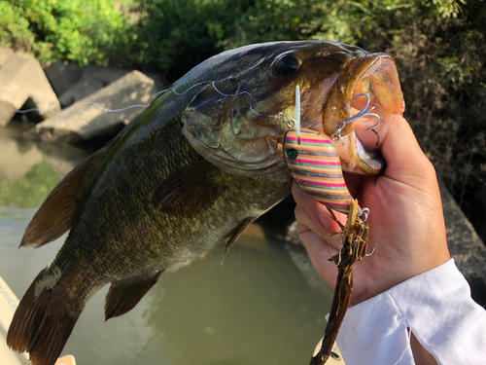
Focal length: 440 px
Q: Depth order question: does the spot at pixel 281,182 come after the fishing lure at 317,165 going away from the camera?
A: yes
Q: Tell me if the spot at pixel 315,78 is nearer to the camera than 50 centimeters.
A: yes
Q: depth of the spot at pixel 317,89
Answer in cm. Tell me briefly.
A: Somewhere near 25.3 centimeters.
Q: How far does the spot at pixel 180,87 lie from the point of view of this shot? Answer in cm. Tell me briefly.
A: Approximately 31.4 centimeters.
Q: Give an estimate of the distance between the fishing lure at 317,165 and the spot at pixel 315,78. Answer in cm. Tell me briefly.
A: Roughly 5.7 centimeters.
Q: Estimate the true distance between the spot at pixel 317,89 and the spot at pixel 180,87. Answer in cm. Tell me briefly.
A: I'd say 10.7 centimeters.
